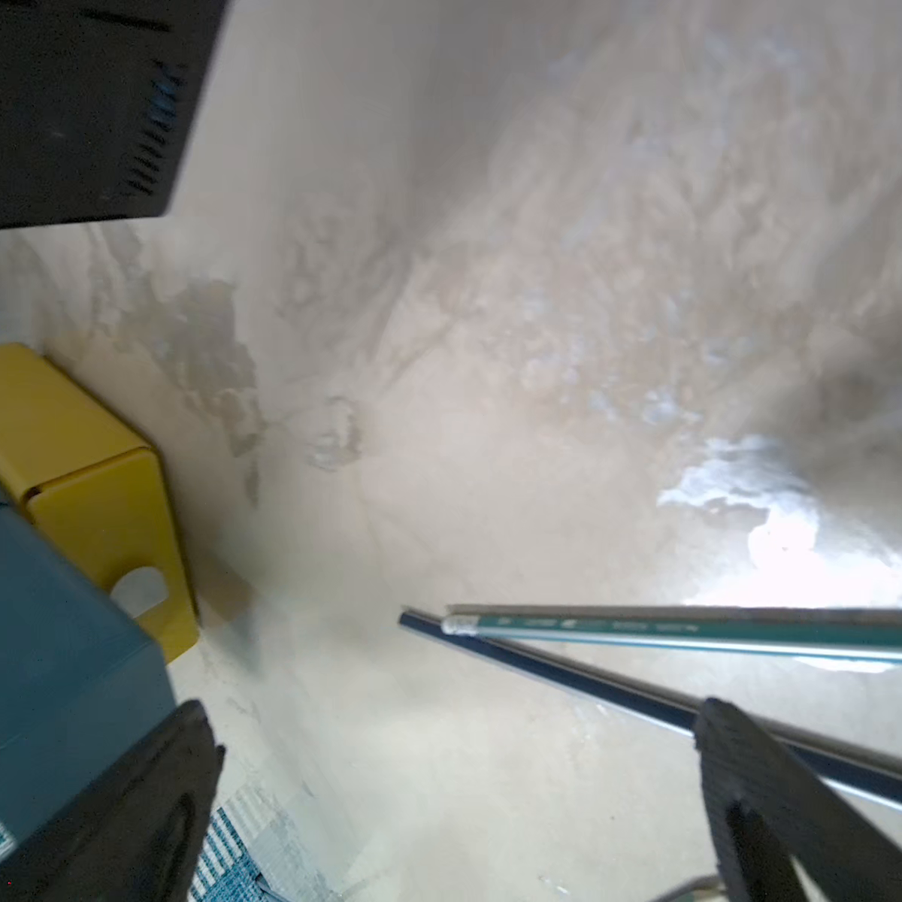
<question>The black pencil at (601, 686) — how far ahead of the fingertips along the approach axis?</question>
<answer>5.5 cm forward.</answer>
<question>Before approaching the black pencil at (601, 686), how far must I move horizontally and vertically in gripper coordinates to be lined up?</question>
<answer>It's 4.8 cm right and 5.3 cm down.</answer>
